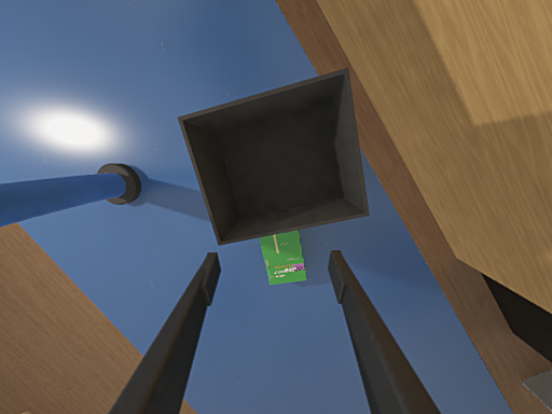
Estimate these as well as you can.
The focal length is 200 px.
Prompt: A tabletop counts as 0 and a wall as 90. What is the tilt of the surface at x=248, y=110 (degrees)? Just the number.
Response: 90

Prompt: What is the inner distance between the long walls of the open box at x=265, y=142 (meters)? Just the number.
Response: 0.18

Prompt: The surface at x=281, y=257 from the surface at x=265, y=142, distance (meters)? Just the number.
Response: 0.24

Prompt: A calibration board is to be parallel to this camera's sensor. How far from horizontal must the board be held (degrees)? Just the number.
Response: 14

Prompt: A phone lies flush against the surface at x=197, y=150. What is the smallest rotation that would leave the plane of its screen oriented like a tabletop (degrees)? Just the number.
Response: 89

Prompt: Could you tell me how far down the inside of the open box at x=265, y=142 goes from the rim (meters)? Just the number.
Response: 0.13

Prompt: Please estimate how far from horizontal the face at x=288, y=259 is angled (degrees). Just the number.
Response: 0

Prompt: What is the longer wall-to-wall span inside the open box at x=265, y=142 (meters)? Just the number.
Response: 0.22

